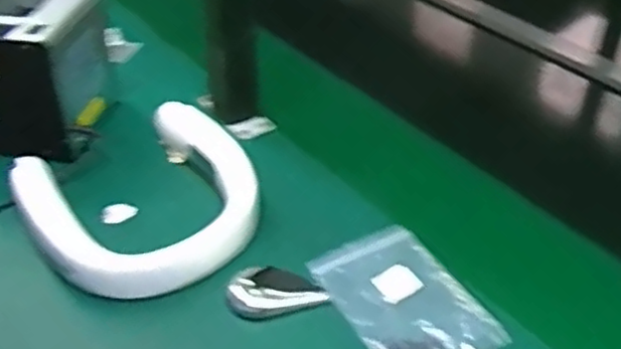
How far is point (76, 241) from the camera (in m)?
0.624
